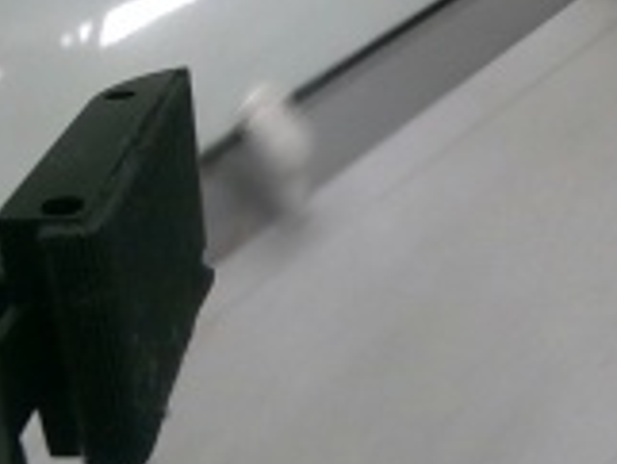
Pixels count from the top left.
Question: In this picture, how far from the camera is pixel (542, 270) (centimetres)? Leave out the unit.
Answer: 21.8

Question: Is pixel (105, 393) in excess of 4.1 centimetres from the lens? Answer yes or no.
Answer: yes

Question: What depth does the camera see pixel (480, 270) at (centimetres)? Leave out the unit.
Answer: 21.8

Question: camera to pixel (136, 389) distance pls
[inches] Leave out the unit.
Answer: 3.4

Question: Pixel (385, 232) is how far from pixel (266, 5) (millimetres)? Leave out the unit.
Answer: 67

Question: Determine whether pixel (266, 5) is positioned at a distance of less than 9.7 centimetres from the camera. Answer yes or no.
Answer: no

